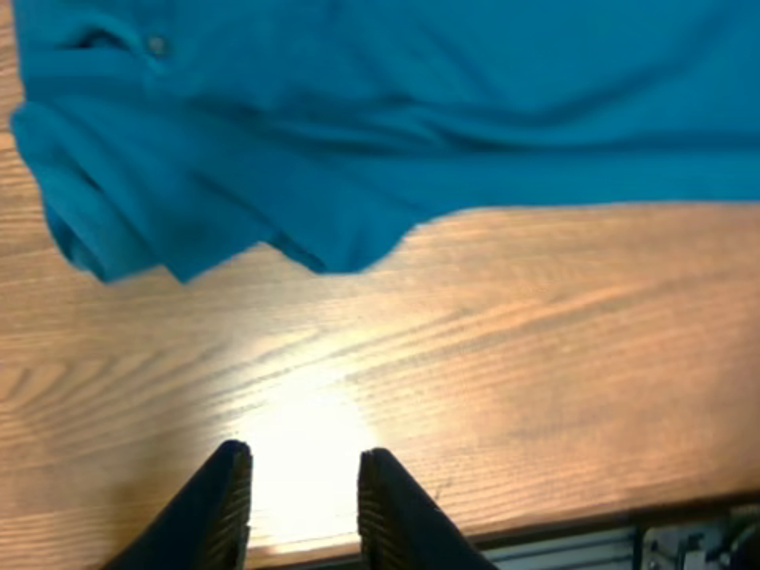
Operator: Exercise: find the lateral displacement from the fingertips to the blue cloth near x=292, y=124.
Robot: left by 0.4 inches
